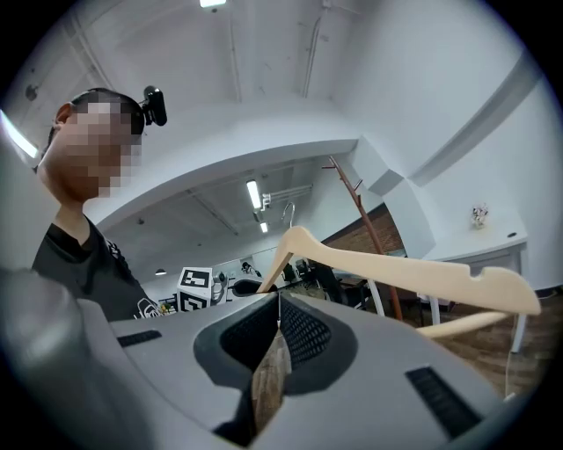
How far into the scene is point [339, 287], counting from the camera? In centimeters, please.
Looks like 135.1 cm.

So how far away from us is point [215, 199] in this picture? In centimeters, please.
Estimated at 327.2 cm.

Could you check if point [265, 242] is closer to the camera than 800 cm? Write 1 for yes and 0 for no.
1

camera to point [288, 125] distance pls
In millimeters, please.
Roughly 1236 mm from the viewpoint.

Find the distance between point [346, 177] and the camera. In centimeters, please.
Close to 79.5 cm.

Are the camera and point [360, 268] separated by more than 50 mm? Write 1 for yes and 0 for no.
1

